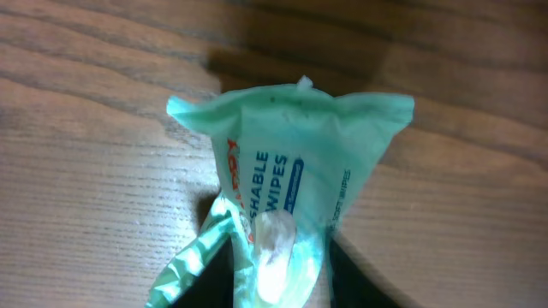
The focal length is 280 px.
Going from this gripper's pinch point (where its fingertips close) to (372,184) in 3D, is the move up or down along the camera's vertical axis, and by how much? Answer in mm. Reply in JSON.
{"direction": "up", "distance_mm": 20}

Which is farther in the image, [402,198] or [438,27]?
[402,198]

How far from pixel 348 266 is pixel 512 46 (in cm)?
12.0

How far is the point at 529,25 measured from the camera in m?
0.113

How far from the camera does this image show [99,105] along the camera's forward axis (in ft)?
0.392

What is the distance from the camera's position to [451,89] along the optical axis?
12.0cm

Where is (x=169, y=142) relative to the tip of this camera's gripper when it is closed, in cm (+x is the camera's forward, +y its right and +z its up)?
(3.0, -4.6, 4.0)

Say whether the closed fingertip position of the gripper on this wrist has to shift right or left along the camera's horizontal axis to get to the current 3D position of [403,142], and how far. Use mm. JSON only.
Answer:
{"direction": "right", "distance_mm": 61}

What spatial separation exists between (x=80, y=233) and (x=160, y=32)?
0.348 feet

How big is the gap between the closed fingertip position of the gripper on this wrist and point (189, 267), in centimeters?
4.3

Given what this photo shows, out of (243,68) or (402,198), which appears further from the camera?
(402,198)

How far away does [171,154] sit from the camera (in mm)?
127

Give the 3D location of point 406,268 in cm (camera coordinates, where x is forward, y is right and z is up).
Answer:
(14.9, 7.3, -6.2)

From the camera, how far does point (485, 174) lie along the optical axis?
0.133 m

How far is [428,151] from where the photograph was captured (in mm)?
129

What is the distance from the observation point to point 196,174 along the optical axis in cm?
13.0

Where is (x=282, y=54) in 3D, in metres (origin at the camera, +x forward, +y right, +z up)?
(0.115, 0.005, 0.041)

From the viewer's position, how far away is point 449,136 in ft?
0.417

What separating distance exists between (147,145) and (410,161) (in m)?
0.122

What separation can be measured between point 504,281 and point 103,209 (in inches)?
8.56

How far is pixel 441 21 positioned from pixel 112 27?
0.133 metres

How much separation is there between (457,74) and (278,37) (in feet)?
0.258

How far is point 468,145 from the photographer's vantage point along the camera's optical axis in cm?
12.9

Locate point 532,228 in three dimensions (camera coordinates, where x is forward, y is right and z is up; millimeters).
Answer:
(143, 135, -39)
